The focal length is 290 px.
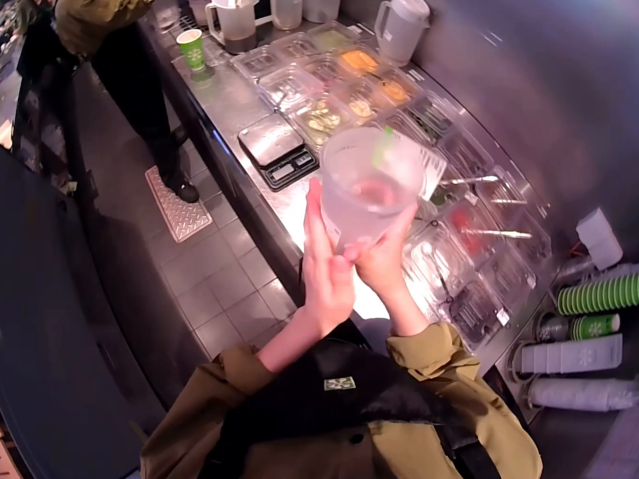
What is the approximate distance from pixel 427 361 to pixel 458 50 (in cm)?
109.6

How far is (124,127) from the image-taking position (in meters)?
1.640

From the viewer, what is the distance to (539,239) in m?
0.757

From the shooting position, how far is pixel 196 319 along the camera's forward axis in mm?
1366

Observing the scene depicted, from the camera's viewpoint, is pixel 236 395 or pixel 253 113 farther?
pixel 253 113

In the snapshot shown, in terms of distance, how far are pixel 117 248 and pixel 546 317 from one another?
1.993 meters

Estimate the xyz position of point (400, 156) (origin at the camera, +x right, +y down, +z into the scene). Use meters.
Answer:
(0.077, -0.077, 0.261)

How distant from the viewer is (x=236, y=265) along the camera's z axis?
4.798 feet

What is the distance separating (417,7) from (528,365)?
111.1 centimetres

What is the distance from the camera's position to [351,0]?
0.978m

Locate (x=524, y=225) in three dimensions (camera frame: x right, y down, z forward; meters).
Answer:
(0.663, -0.034, 0.774)

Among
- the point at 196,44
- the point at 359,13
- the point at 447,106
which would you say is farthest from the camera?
the point at 359,13

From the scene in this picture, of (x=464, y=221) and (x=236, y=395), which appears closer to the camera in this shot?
(x=236, y=395)

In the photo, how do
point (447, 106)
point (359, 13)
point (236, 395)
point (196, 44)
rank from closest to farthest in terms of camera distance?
point (236, 395) < point (196, 44) < point (447, 106) < point (359, 13)

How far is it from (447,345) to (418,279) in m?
0.343

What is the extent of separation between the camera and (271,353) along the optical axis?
0.341m

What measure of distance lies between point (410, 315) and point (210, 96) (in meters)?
0.901

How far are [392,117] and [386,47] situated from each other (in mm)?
321

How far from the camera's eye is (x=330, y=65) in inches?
35.32

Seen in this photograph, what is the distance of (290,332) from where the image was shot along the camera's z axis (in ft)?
1.105

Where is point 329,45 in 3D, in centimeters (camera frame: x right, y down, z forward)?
(5.2, -76.1, 96.6)

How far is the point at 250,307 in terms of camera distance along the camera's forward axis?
1.396 meters

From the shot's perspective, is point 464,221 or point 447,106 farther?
point 447,106
